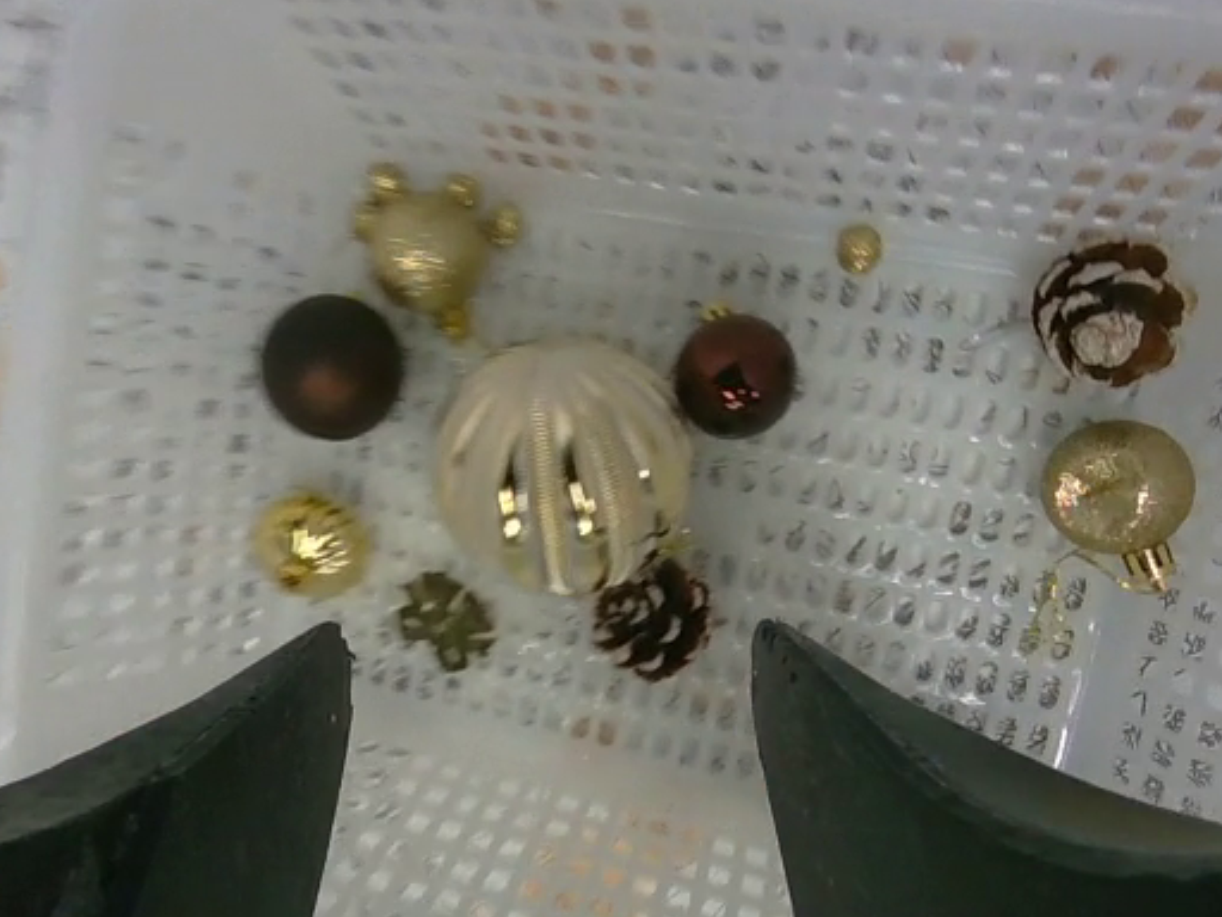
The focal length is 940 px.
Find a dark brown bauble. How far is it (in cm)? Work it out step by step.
Location: (332, 359)
Endpoints: (332, 294), (332, 438)
Size in pixels = 438 - 294 = 144 px
Actual size ≈ 4.5 cm
Depth = focal length × actual size / size in pixels = 940 × 4.5 / 144 = 29.4 cm
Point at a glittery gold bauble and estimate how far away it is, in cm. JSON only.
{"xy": [433, 244], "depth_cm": 29.0}
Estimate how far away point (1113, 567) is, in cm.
27.4
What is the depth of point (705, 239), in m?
0.303
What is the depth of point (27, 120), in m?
0.364
